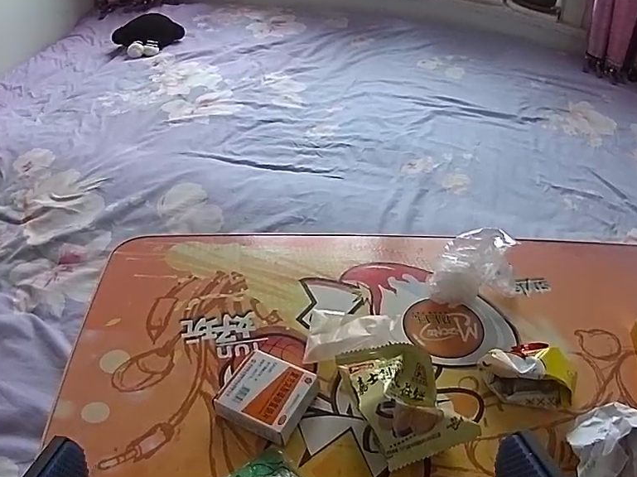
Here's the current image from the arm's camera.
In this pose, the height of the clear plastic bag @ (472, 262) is 49 mm.
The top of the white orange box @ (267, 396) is 18 mm above the table.
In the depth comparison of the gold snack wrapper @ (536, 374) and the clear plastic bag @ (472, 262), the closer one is the gold snack wrapper.
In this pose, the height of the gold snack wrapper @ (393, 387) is 45 mm.
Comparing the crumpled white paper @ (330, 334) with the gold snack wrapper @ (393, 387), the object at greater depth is the crumpled white paper.
